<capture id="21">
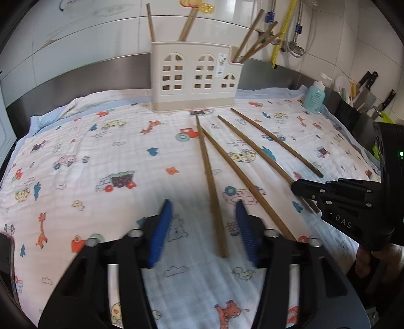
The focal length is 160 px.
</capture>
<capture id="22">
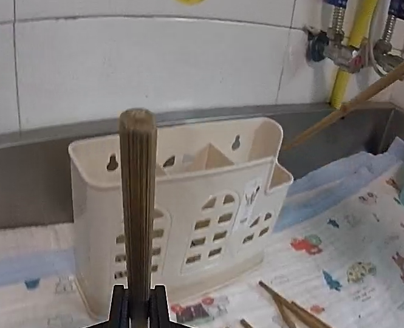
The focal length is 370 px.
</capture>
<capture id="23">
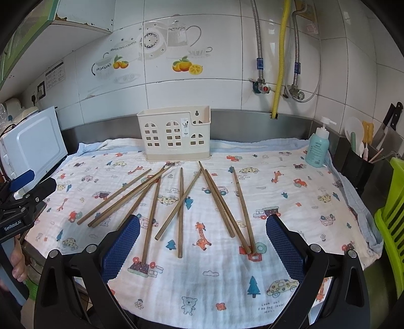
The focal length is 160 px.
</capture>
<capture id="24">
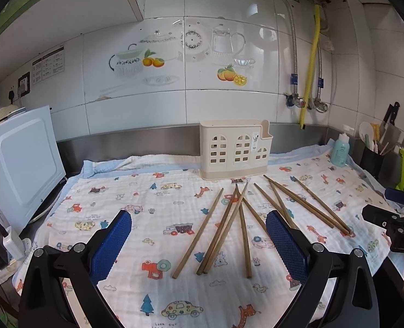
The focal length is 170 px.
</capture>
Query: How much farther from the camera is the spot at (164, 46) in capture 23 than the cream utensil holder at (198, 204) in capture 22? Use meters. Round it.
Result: 0.11 m
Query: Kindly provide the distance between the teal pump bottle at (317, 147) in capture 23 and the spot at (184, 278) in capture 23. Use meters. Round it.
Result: ~0.48 m
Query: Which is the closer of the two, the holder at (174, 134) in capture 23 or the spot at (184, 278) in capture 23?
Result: the spot at (184, 278) in capture 23
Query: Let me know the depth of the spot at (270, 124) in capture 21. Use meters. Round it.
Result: ~0.31 m
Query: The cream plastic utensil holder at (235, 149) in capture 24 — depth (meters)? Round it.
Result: ~0.40 m
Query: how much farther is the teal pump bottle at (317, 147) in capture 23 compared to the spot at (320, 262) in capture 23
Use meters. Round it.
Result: ~0.33 m
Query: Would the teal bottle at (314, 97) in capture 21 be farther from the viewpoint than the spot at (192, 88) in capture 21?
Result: yep
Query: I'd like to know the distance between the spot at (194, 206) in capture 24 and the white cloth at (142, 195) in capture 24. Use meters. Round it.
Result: ~0.13 m
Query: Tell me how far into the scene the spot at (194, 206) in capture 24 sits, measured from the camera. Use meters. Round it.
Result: ~0.34 m
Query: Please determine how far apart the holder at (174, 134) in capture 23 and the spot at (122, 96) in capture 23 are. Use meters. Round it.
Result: ~0.30 m
